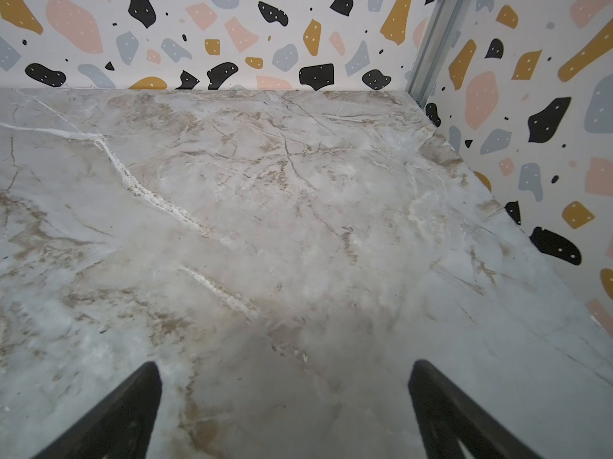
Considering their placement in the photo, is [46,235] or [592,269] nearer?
[46,235]

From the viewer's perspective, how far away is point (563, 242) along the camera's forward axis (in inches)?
10.70

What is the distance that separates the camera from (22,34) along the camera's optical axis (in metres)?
0.308

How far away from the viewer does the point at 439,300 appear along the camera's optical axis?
0.197 meters

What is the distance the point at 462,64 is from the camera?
1.226 feet

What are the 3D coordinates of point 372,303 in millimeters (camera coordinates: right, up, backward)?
(46, -49, -188)

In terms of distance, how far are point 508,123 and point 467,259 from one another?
7.71 inches

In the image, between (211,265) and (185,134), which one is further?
(185,134)

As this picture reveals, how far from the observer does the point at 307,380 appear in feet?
0.499

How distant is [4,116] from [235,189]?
296 mm

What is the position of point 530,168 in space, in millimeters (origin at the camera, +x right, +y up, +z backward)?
(240, 62, -297)

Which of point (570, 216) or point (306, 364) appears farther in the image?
point (570, 216)

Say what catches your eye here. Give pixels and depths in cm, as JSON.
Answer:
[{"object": "bare table", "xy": [283, 222], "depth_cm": 22.3}]

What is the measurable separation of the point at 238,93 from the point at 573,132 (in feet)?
1.215

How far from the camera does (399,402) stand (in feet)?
0.501

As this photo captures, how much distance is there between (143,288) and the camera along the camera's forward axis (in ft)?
0.561

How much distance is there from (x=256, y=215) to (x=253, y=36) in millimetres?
280

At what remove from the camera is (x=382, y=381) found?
0.518 feet
